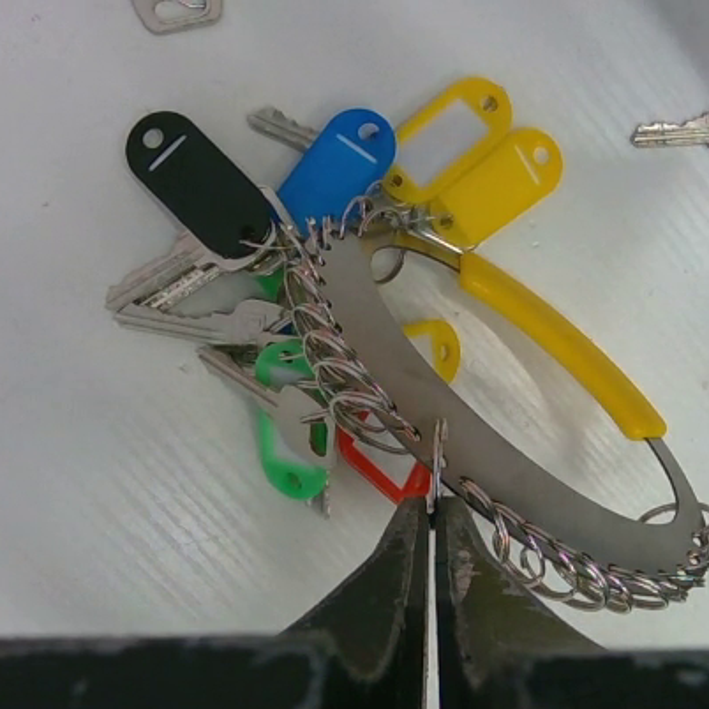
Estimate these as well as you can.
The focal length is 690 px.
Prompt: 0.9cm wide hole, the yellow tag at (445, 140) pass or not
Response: No.

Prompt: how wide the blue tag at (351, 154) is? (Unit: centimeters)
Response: 2cm.

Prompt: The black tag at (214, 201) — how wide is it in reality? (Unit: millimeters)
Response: 21mm.

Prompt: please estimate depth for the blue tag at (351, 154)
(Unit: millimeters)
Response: 198mm.

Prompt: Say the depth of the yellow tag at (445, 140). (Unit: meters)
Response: 0.21m.

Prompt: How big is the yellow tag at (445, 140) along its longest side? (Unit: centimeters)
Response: 5cm.

